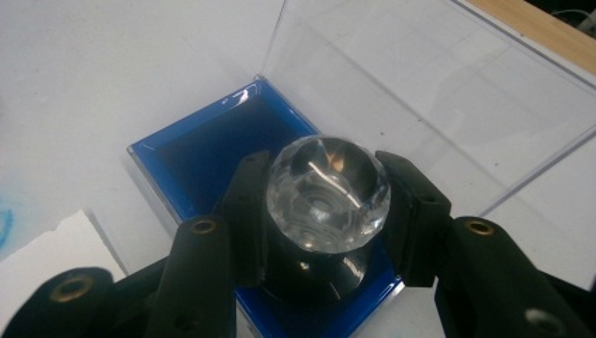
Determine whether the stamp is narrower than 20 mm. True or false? False
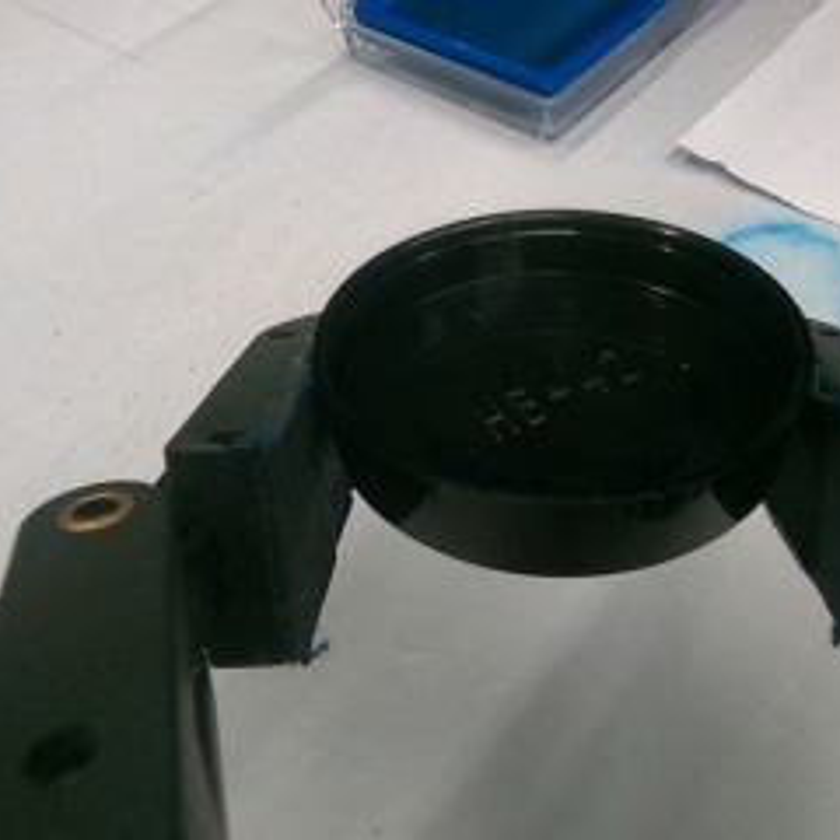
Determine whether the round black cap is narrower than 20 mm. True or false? False
